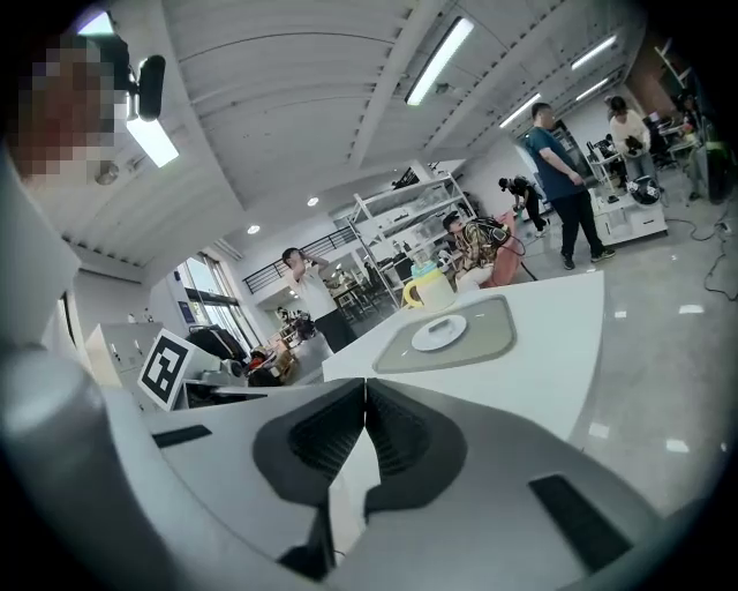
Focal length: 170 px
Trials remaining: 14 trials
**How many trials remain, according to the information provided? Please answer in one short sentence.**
There are 14 trials remaining.

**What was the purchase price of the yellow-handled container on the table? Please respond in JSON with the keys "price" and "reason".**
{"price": null, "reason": "The price cannot be determined from the photo."}

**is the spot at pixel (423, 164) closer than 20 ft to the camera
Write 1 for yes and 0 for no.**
1

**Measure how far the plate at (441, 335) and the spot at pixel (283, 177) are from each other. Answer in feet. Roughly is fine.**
That's roughly 9 ft.

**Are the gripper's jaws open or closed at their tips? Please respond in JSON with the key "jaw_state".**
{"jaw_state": "closed"}

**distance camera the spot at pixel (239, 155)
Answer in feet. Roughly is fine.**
The spot at pixel (239, 155) sits about 5 ft away.

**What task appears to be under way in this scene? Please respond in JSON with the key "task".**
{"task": "The gripper appears to be positioned for tabletop manipulation of the tableware, although the exact step is not clear."}

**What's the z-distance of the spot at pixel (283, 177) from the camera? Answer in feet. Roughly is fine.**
Estimated at 7 ft.

